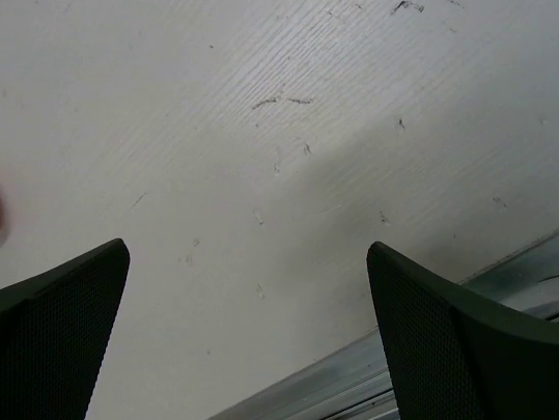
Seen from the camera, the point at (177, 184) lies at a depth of 26 centimeters.
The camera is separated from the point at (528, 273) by 20 centimeters.
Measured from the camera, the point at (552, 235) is 19 centimeters away.
